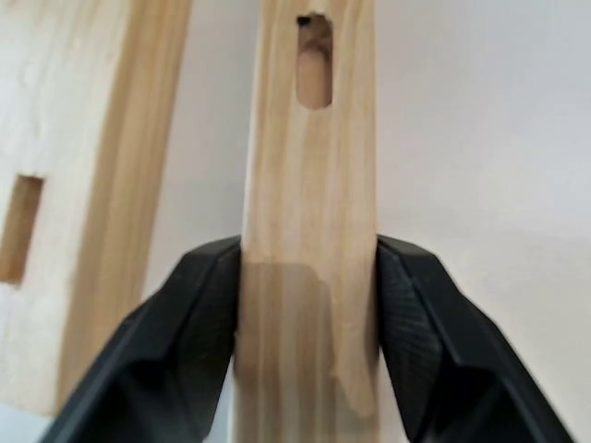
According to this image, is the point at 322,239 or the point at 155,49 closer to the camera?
the point at 322,239

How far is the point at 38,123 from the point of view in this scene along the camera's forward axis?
0.289 ft

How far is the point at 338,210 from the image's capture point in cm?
8.2

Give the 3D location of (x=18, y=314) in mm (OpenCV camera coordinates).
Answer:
(-80, 23, 78)

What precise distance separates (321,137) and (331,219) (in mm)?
26

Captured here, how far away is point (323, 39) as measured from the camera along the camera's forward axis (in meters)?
0.093

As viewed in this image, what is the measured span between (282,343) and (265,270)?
0.066 ft

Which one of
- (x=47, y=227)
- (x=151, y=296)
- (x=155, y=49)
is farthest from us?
(x=155, y=49)

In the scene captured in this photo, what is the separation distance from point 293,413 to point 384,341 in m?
0.031

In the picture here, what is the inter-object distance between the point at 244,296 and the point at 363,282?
34mm

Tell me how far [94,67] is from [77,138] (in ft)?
0.083

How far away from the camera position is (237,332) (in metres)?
0.077

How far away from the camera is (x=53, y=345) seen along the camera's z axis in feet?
0.250

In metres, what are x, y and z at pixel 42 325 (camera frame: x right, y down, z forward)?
(-0.072, 0.025, 0.077)

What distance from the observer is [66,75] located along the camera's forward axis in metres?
0.091

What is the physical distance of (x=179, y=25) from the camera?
125 mm

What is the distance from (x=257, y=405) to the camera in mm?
74

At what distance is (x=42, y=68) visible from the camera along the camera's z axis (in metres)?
0.093

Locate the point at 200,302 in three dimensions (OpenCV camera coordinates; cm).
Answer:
(-2.1, 1.5, 6.0)

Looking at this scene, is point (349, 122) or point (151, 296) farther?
point (349, 122)

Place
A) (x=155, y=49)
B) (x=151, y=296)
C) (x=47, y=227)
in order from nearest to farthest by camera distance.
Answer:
(x=151, y=296) → (x=47, y=227) → (x=155, y=49)

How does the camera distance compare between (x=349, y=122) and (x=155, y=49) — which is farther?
(x=155, y=49)

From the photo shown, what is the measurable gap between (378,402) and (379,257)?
1.55 inches
